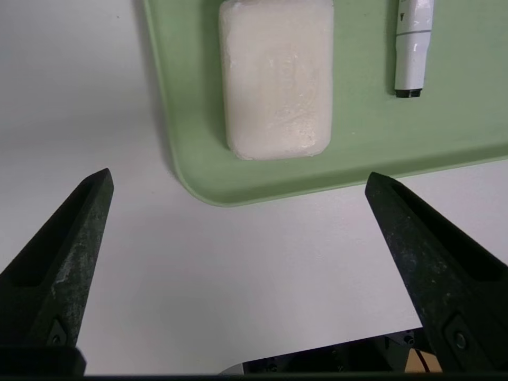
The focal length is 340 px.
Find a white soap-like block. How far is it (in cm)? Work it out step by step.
Position in the image: (275, 30)
Edges: (223, 79), (332, 79)
Apparent span = 332 - 223 = 109 px
Actual span ≈ 6.2 cm
Distance from the camera = focal length · actual span / apparent span = 340 · 6.2 / 109 = 19.3 cm
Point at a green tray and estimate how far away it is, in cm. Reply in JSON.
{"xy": [478, 119], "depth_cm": 23.5}
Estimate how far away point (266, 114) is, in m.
0.190
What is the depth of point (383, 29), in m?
0.210
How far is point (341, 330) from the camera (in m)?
0.278
